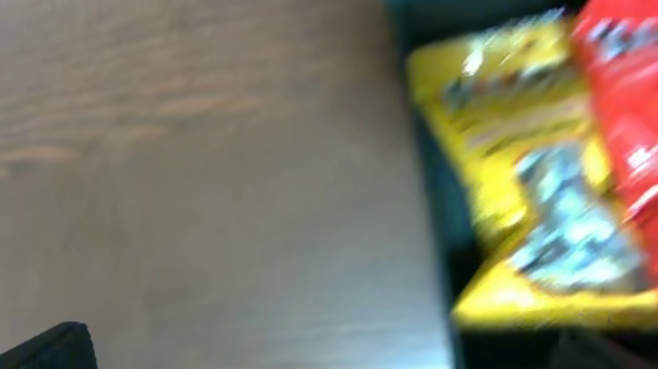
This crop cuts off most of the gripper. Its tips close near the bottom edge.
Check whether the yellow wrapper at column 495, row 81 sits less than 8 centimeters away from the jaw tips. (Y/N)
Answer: N
